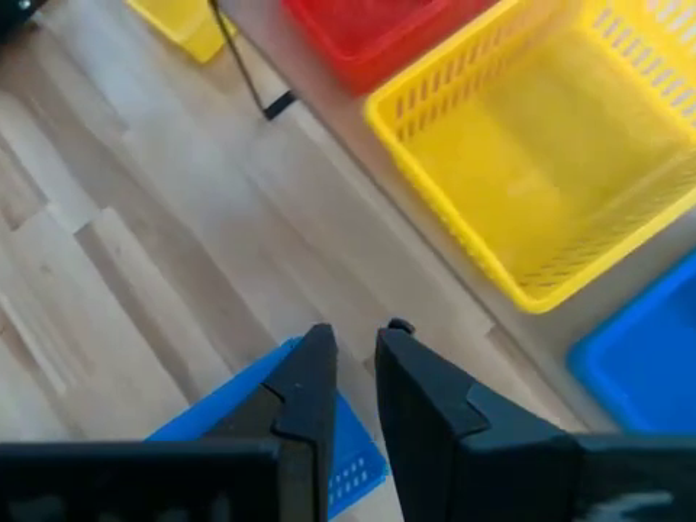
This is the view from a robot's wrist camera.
I need to center on the blue basket seen at (670, 364). Shift left or right?
(A) right
(B) left
Answer: (A)
What lateral correction lines the TCP up with the yellow basket seen at (576, 116)?
(A) right 128mm
(B) left 128mm
Answer: (A)
Project the fingertip-to-blue basket seen at (670, 364) vector onto the approach axis: how long is it?
(A) 164mm
(B) 93mm
Answer: (B)
On the wrist camera, does the arm need to shift up or down to be pointed dead at the blue basket seen at (670, 364)?
(A) up
(B) down
Answer: (B)
Estimate how much forward motion is left before the fingertips come level with the yellow basket seen at (576, 116).
(A) 343mm
(B) 726mm
(C) 162mm
Answer: (C)
